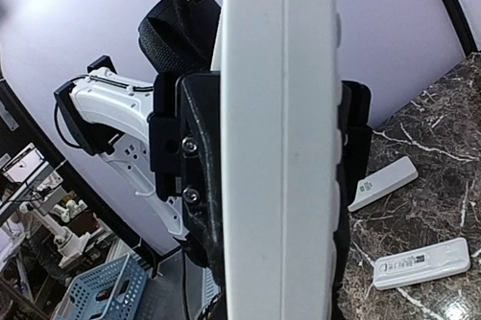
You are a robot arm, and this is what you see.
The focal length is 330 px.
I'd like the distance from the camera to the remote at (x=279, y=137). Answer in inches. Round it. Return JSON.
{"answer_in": 2}
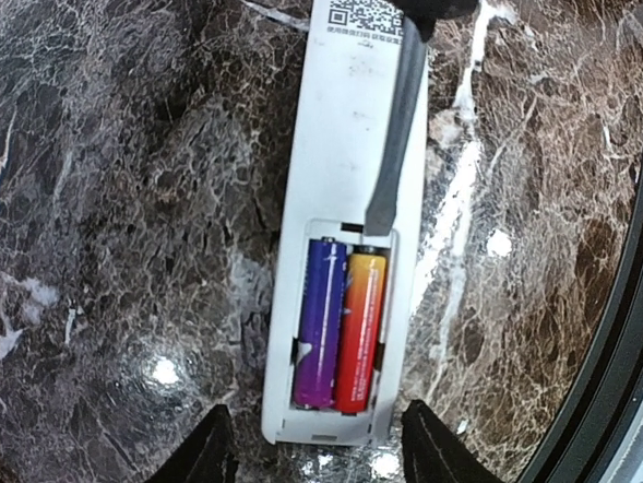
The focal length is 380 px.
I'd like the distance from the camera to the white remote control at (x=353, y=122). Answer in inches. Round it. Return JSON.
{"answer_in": 4}
